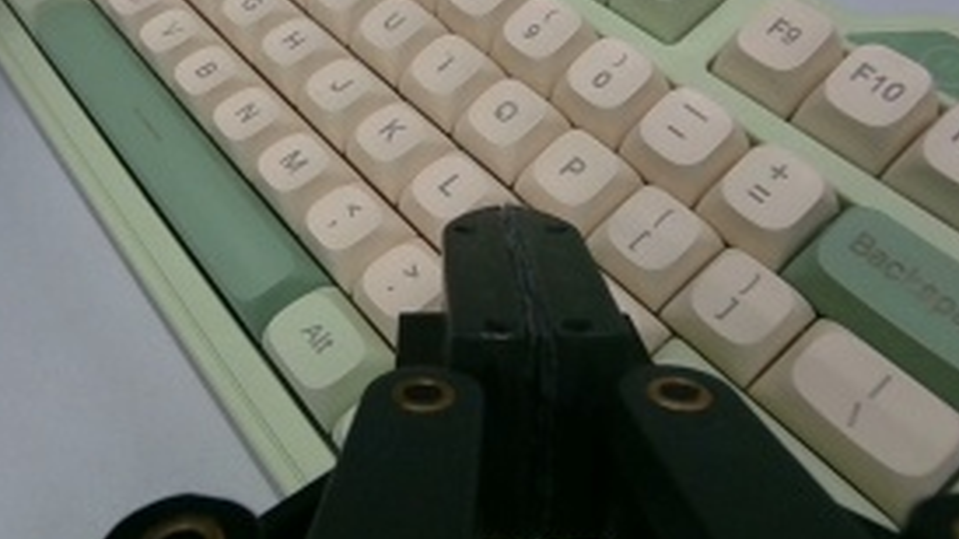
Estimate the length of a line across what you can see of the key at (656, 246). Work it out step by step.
True size ≈ 1.6 cm
Opposite edges: (620, 210), (687, 277)
Apparent size = √((687 − 620)² + (277 − 210)²) = 95 px
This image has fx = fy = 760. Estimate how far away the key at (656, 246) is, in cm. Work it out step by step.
Distance from the camera = focal length × true size ÷ apparent size = 760 × 1.6 ÷ 95 = 12.8 cm
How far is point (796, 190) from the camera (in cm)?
12.8
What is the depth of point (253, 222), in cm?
15.3
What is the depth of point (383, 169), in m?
0.153
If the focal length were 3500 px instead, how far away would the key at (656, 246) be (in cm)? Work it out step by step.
Distance from the camera = focal length × true size ÷ apparent size = 3500 × 1.6 ÷ 95 = 58.9 cm
